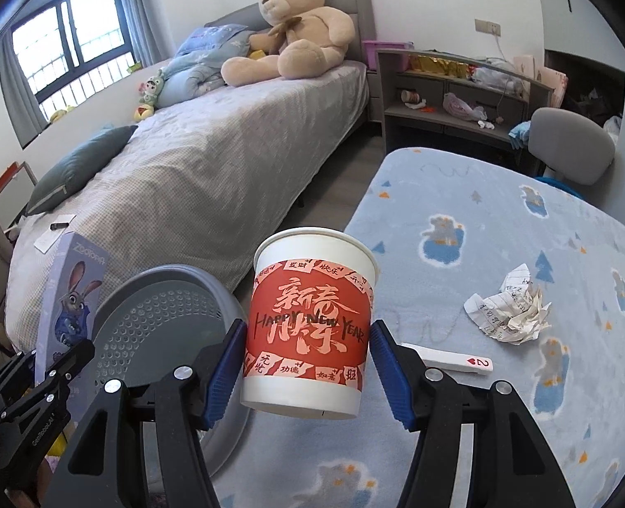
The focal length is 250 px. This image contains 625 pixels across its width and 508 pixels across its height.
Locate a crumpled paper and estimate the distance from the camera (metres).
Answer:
(511,310), 0.170 metres

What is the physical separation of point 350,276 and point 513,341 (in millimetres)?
183

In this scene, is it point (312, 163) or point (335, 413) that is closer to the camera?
point (335, 413)

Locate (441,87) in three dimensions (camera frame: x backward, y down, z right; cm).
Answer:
(-101.7, -89.9, 69.3)

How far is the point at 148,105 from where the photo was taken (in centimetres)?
123.5

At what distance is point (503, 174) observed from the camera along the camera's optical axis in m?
0.351

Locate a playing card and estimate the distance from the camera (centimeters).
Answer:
(457,360), 16.9 centimeters

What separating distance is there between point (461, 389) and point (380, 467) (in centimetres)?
13.7

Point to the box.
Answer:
(71,302)

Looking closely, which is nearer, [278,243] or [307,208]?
[278,243]

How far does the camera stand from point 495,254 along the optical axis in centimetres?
24.6

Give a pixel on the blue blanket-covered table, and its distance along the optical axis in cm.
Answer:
[474, 232], 27.3 cm

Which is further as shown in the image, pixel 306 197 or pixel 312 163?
pixel 306 197

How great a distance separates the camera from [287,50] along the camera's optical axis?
0.781 m

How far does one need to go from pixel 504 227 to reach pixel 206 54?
1708mm

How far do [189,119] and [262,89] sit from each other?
30.3 centimetres

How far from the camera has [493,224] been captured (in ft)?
0.906

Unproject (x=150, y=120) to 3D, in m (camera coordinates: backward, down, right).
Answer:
(-1.015, -0.723, -0.864)

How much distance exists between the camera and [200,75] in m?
1.124

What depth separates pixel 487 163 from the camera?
37.7 cm

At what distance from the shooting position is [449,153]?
40.9cm
